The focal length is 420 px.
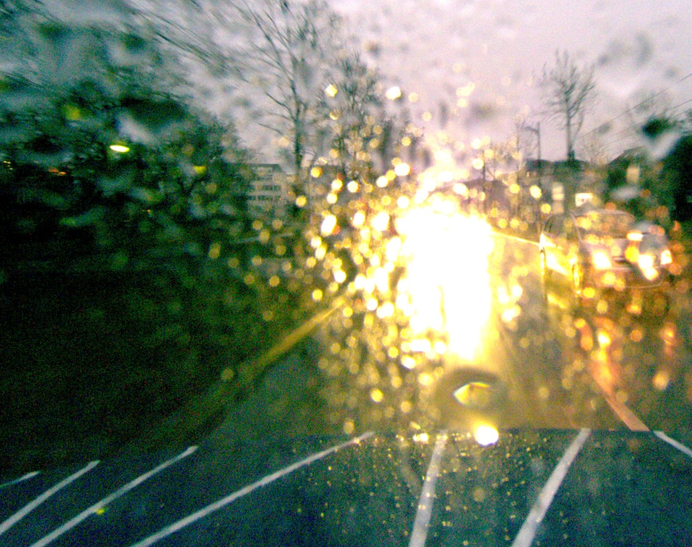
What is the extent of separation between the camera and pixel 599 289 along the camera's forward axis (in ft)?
23.8

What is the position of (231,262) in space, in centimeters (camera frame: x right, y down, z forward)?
(-385, -49, 1623)

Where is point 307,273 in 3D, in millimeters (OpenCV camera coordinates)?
(-1025, -37, 13205)

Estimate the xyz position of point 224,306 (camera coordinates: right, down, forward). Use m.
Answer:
(-1.98, 0.52, 8.06)

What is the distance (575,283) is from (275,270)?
29.8ft

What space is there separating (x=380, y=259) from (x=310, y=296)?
7693 mm

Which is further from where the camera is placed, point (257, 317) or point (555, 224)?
point (555, 224)

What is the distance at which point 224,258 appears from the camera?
16738 millimetres

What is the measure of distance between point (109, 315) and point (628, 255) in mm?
8903

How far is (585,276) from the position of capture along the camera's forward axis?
7.29 meters

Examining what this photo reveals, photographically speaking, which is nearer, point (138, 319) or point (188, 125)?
point (138, 319)

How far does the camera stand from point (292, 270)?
14.0 metres

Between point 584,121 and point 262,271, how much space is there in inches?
602

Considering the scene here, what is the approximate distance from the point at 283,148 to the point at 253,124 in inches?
390

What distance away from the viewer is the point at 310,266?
14840mm

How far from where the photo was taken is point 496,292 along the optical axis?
8570mm

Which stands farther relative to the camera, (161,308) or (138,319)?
(161,308)

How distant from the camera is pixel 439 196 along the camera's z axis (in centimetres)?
1684

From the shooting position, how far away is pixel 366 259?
1680cm

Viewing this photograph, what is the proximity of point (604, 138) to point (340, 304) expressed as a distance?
36.8 m

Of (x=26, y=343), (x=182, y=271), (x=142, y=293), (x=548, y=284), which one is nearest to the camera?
(x=26, y=343)

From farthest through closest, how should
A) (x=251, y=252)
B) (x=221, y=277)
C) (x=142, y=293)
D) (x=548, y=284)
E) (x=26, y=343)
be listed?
(x=251, y=252)
(x=221, y=277)
(x=142, y=293)
(x=548, y=284)
(x=26, y=343)

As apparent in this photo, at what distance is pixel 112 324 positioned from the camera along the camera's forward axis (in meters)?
7.11
